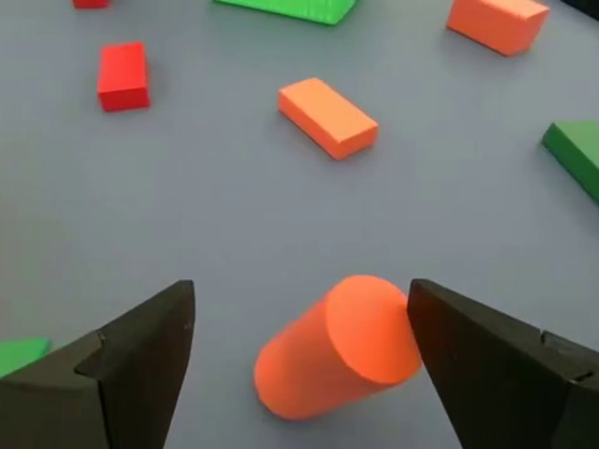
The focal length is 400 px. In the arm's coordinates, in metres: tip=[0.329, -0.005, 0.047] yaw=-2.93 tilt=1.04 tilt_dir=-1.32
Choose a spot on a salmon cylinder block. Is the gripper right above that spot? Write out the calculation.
Salmon cylinder block: pixel (342, 343)
Going straight down, the gripper lands at: (302, 308)
Gap right in the image ≈ 0.009 m
Gap up in the image ≈ -0.015 m
Image right, in the arm's axes = (cos(yaw), sin(yaw)) = (cos(-2.93), sin(-2.93)) = (-0.978, -0.210)
Image up, in the arm's axes = (-sin(yaw), cos(yaw)) = (0.210, -0.978)
Move = gap right · image right + gap up · image up = 0.009 · (-0.978, -0.210) + (-0.015) · (0.210, -0.978) = (-0.012, 0.013) m
Goal = tip + move = (0.329, -0.005) + (-0.012, 0.013) = (0.317, 0.008) m
Length of the move = √((-0.012)² + 0.013²) = 0.018 m
Lined up (within 0.02 m)? 0.018 < 0.02, so yes
